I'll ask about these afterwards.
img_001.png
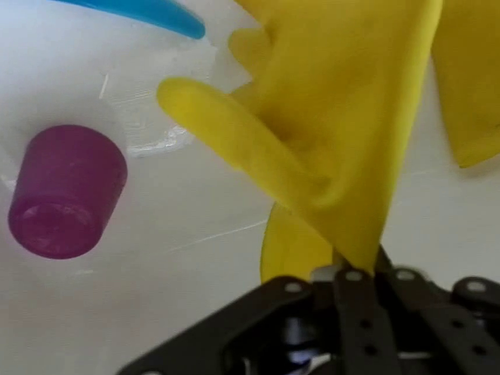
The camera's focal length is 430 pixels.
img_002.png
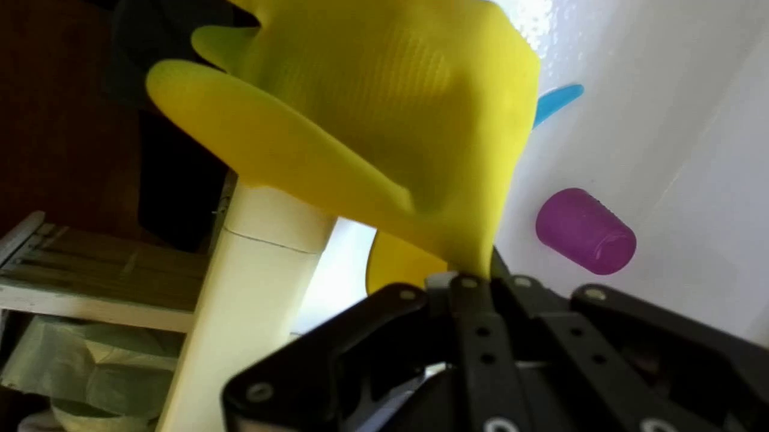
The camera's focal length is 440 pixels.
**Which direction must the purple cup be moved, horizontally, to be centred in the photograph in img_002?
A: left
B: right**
A

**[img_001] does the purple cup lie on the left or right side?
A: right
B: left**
B

